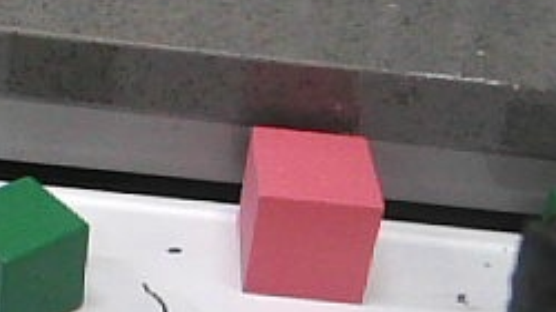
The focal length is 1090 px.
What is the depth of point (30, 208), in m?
0.505
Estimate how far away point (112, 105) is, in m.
0.583
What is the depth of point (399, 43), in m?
0.588
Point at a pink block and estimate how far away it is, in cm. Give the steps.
Position in the image: (314, 206)
Endpoints: (302, 297), (319, 133)
Span in pixels = sqrt((319 - 302)^2 + (297 - 133)^2) = 165 px
Actual span: about 8.2 cm
Depth = focal length * actual span / span in pixels = 1090 * 8.2 / 165 = 54.2 cm
